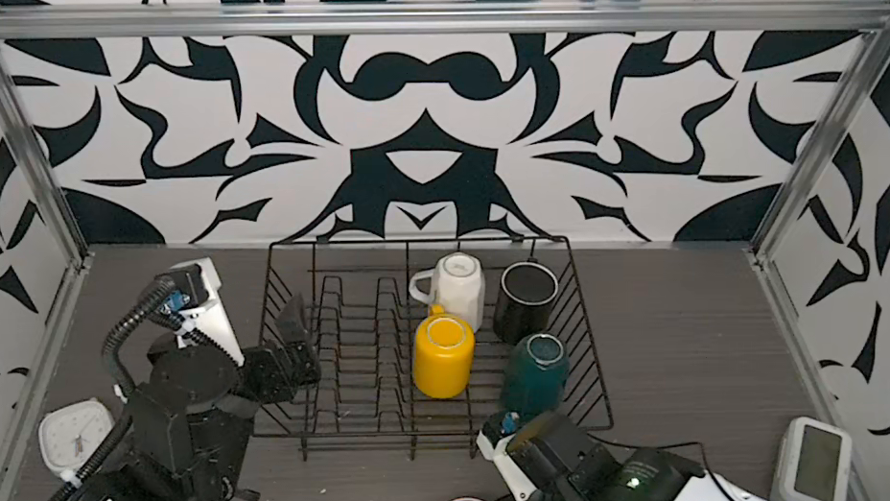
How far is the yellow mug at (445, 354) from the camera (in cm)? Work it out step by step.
Physical size ≈ 12.9 cm
Endpoints: (445, 310), (445, 399)
Size in the image = 399 − 310 = 89 px
Focal length ≈ 730 px
Distance = focal length × physical size / size in the image = 730 × 12.9 / 89 = 105.8 cm
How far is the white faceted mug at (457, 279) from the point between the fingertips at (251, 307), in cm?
39.3
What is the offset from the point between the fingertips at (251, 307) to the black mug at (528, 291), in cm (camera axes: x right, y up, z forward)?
32.6, 2.9, 32.4
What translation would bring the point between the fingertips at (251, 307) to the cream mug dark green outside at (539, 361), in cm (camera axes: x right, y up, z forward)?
32.1, -6.4, 22.7
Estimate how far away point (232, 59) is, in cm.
101.8
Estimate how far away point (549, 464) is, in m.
0.646
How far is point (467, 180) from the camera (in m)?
1.180
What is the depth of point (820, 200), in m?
1.141
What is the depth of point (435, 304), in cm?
103.8
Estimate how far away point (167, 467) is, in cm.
49.7
